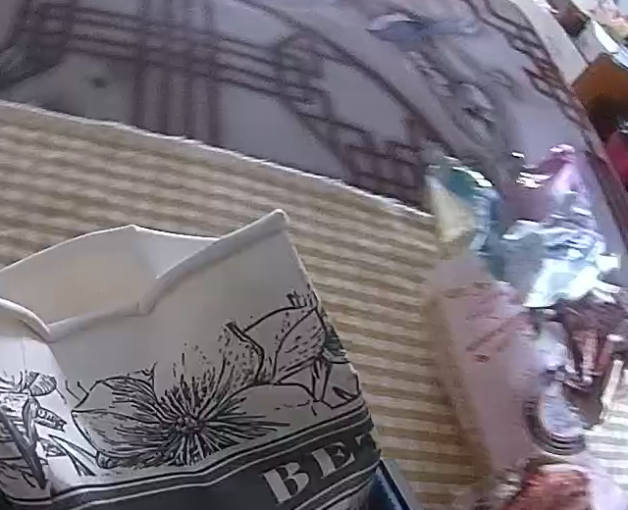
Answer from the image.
- How far is the surface at [175, 319] from where the picture was taken?
- 9.5 centimeters
- Checking: how far is the surface at [477, 460] from my camera right now?
- 27.3 centimeters
- Check which of the surface at [518, 392] and the surface at [505, 269] is farther from the camera.
- the surface at [505, 269]
- In the actual world, the surface at [16, 173] is how far from the surface at [175, 319]?
- 19.8 centimeters
- Give the depth of the surface at [13, 92] relative to the camera.
- 27.7 centimeters
- How much distance separates the camera from the surface at [16, 173]?
- 25.0 centimeters
- What is the depth value of the surface at [296, 160]?
- 34.0 centimeters
